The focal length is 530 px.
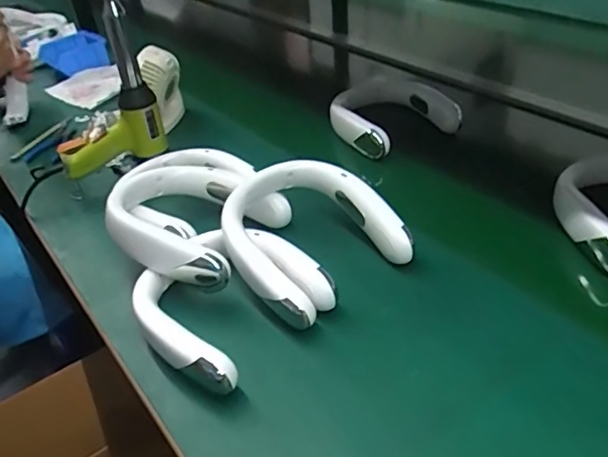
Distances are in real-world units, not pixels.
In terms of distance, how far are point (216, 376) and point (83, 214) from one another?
0.400m

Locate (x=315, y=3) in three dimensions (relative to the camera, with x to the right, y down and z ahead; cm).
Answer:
(3.8, -71.7, 169.6)

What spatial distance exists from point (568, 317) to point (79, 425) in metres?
0.746

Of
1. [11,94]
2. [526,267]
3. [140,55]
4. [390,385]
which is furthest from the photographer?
[11,94]

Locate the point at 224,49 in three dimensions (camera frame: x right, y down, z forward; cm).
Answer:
(-18.9, -42.3, 126.1)

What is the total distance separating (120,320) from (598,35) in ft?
4.522

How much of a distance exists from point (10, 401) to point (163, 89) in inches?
20.96

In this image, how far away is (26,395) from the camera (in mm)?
783

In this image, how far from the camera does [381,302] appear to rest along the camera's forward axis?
0.622 m

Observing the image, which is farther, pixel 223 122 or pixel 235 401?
pixel 223 122

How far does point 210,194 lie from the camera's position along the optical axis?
75.0cm

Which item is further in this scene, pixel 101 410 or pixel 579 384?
pixel 101 410

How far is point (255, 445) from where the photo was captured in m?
0.504

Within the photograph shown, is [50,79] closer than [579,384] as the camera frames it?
No

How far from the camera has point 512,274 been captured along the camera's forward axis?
0.661m

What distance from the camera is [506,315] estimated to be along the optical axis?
62.4 centimetres

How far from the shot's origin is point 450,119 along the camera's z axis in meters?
0.877

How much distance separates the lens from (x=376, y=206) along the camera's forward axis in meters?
0.650

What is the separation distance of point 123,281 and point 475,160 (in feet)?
2.418

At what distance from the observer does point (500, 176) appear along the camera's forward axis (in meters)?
1.109

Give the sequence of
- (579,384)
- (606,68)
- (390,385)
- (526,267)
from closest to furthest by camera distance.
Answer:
(390,385), (579,384), (526,267), (606,68)

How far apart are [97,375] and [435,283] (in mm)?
547

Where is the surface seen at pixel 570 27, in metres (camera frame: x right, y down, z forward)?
(0.706, -0.532, 1.408)
